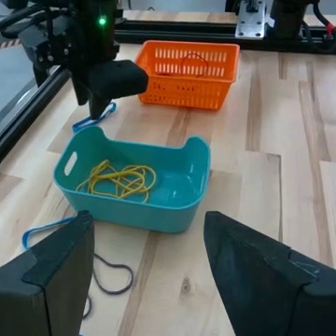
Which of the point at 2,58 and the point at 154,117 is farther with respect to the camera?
the point at 2,58

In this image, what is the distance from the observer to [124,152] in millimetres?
369

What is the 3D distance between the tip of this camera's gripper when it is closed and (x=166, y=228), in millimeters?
201

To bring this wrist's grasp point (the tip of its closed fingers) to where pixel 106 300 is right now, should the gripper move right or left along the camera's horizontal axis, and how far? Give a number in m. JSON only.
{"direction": "left", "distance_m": 0.050}

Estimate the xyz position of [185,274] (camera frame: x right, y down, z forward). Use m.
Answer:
(0.015, 0.102, 0.292)

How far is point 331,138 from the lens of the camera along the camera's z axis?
0.428 metres

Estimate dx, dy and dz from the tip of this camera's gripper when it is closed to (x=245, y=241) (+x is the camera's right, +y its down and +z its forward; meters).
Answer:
(0.027, -0.001, -0.026)

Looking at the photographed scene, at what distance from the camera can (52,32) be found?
1.003 feet

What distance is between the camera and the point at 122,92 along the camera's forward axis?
0.327 metres

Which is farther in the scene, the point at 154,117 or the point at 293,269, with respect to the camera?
the point at 154,117

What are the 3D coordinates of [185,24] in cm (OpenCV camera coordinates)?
(3.4, -30.2, 65.0)

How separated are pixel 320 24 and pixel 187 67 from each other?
11.83 inches

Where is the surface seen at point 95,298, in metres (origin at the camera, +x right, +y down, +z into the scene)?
(-0.067, 0.121, 0.272)

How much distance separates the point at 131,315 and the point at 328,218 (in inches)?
8.88

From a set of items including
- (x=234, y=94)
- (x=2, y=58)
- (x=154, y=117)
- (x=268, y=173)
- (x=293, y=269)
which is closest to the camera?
(x=293, y=269)

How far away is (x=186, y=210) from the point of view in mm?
280

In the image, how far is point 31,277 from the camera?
2.28 inches

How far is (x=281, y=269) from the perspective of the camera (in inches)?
2.70

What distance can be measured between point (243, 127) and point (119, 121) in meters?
0.178

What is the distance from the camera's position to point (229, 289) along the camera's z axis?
9.0 centimetres

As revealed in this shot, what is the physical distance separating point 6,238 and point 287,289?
0.322 m

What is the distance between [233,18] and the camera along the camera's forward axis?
2.235 feet

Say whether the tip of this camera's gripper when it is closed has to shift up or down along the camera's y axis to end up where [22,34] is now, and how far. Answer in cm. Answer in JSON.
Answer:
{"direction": "up", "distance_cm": 16.6}

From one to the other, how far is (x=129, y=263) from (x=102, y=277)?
0.030m

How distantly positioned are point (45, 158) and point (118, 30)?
39.7cm

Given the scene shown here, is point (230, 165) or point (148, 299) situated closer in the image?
point (148, 299)

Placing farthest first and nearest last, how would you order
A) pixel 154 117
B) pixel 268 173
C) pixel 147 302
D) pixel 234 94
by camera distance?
pixel 234 94
pixel 154 117
pixel 268 173
pixel 147 302
